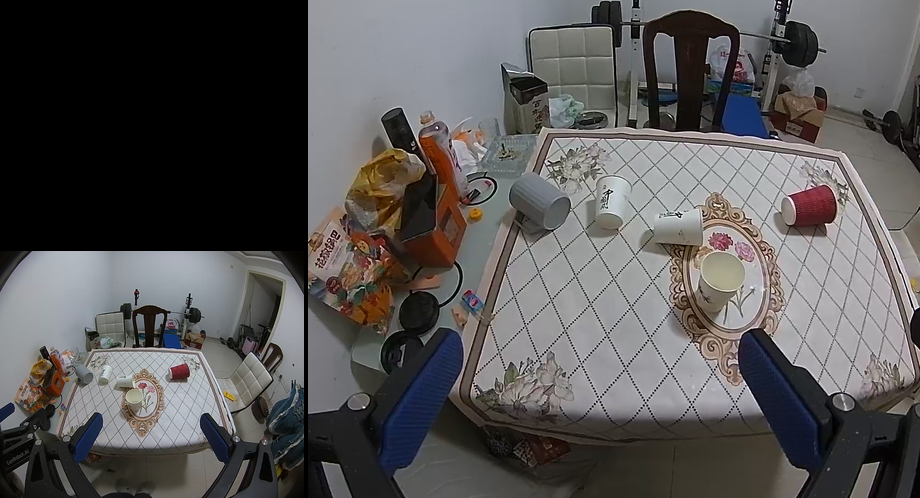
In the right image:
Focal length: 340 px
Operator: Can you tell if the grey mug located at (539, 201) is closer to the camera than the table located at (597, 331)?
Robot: No.
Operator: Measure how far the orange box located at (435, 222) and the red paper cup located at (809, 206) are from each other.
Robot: 728 millimetres.
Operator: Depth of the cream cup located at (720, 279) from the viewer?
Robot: 495 millimetres.
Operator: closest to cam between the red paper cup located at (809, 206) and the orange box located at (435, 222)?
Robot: The orange box.
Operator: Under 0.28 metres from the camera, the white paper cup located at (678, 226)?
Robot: No.
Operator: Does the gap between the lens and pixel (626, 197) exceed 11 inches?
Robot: Yes.
